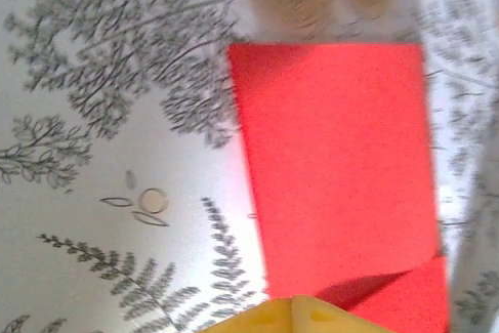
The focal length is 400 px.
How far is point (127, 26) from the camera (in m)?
0.109
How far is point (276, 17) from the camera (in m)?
0.139
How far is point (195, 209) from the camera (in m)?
0.120
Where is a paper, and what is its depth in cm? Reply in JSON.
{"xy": [333, 161], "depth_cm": 14.9}
